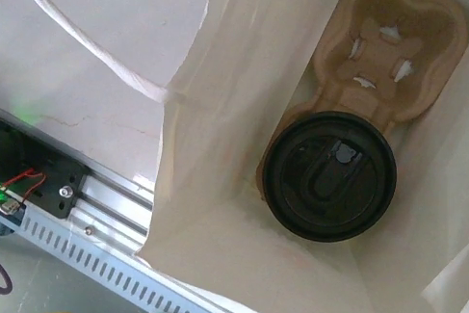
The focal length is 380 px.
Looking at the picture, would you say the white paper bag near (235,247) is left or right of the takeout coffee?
left
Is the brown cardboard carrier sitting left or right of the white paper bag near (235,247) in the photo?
right
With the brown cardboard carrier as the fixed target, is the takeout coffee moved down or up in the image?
up
